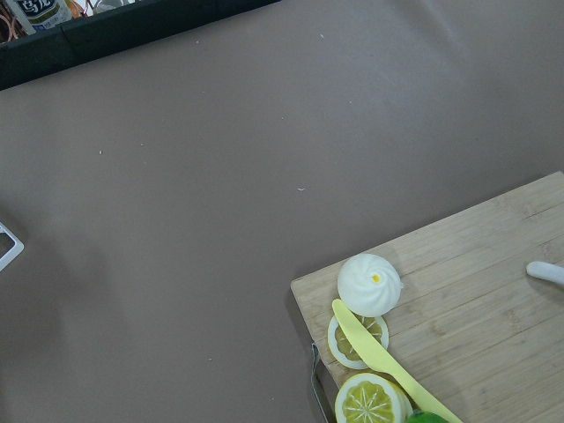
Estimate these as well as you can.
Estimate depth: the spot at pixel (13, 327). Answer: Depth: 15.9in.
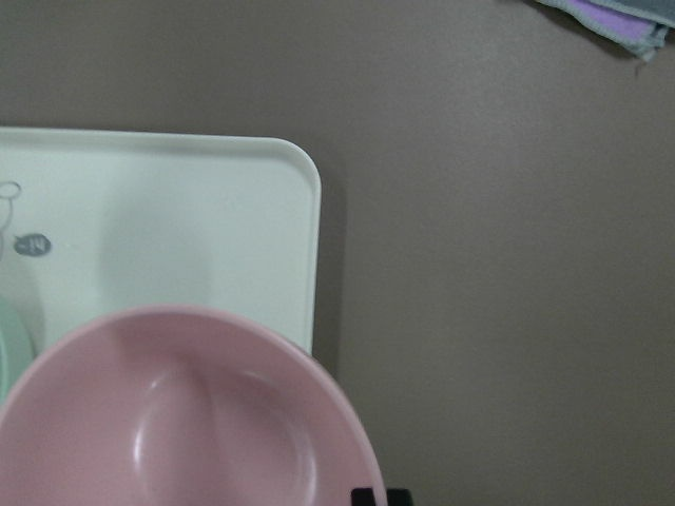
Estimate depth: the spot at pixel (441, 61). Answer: Depth: 13.1in.
